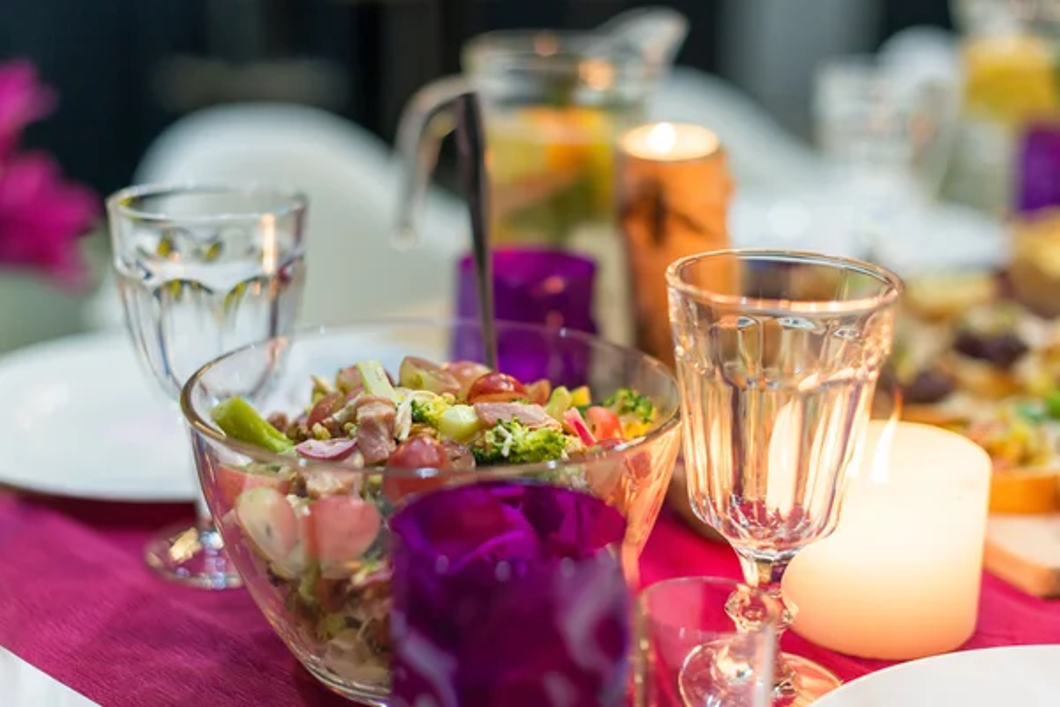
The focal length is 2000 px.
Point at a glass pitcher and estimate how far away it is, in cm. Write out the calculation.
Pixel: (545, 121)
Endpoints: (396, 234), (682, 18)
Size in the image = √((682 − 396)² + (234 − 18)²) = 358 px
Actual size ≈ 19.8 cm
Distance = focal length × actual size / size in the image = 2000 × 19.8 / 358 = 110.6 cm
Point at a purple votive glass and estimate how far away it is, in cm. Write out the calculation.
Pixel: (530, 303)
Endpoints: (456, 301), (592, 319)
Size in the image = √((592 − 456)² + (319 − 301)²) = 137 px
Actual size ≈ 6.5 cm
Distance = focal length × actual size / size in the image = 2000 × 6.5 / 137 = 94.9 cm
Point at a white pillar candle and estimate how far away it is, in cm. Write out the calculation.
Pixel: (900, 550)
Endpoints: (850, 654), (954, 433)
Size in the image = √((954 − 850)² + (654 − 433)²) = 244 px
Actual size ≈ 9.6 cm
Distance = focal length × actual size / size in the image = 2000 × 9.6 / 244 = 78.7 cm
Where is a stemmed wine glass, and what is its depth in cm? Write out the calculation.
Pixel: (776, 405)
Endpoints: (776, 702), (779, 253)
Size in the image = √((779 − 776)² + (702 − 253)²) = 449 px
Actual size ≈ 16.1 cm
Distance = focal length × actual size / size in the image = 2000 × 16.1 / 449 = 71.7 cm
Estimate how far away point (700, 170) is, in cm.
93.6
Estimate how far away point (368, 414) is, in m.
0.72
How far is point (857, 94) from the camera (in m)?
1.30
